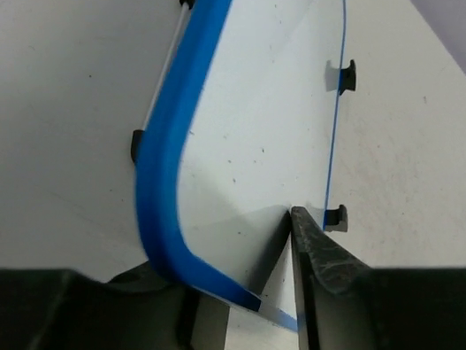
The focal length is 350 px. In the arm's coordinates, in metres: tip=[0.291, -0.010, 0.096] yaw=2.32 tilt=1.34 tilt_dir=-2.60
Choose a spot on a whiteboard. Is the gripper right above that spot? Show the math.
Whiteboard: at (239, 142)
Going straight down, the gripper lands at: (177, 241)
Gap right in the picture ≈ -0.045 m, ignoring height (the point only appears right of the landing spot because of the viewpoint)
Gap up in the picture ≈ 0.001 m
Picture right, in the arm's axes = (cos(yaw), sin(yaw)) = (cos(2.32), sin(2.32)) = (-0.681, 0.732)
Picture up, in the arm's axes = (-sin(yaw), cos(yaw)) = (-0.732, -0.681)
Move = gap right × picture right + gap up × picture up = -0.045 × (-0.681, 0.732) + 0.001 × (-0.732, -0.681) = (0.030, -0.034) m
Target = tip + move = (0.291, -0.010) + (0.030, -0.034) = (0.321, -0.044) m
Distance to move = √(0.030² + (-0.034)²) = 0.045 m
Lined up (within 0.02 m)? 0.045 ≥ 0.02, so no
